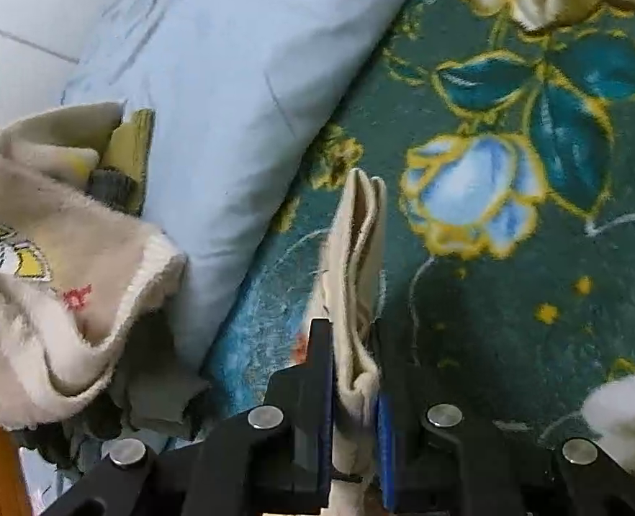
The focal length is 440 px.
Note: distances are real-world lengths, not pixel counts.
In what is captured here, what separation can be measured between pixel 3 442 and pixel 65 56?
1299 mm

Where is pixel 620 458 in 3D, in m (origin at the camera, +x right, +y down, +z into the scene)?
(0.120, 0.086, 0.136)

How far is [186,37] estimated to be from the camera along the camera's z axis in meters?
0.413

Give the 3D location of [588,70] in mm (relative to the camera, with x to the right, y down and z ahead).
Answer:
(128, -86, 166)

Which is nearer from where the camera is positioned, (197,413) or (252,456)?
(252,456)

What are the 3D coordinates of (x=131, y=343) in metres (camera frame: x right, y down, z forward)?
(-0.143, 0.068, 0.315)

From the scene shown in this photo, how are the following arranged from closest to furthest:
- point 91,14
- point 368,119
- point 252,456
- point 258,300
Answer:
1. point 252,456
2. point 368,119
3. point 258,300
4. point 91,14

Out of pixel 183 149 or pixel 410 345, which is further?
pixel 183 149

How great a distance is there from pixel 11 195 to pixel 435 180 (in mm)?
373

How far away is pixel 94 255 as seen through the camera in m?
0.360

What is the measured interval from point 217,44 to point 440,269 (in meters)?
0.272

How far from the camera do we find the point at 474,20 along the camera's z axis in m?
0.218

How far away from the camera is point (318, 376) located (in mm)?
97

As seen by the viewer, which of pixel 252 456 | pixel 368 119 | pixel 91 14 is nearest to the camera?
pixel 252 456

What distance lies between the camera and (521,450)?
7.0 centimetres

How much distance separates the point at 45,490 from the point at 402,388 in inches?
29.96

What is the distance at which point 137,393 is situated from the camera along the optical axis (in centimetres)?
31.3

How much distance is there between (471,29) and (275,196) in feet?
0.558

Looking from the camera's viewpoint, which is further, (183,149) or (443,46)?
(183,149)

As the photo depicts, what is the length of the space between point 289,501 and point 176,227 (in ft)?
0.990

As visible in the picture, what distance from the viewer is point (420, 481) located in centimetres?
6.8

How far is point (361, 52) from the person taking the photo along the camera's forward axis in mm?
265

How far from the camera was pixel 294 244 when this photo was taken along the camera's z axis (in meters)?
0.303
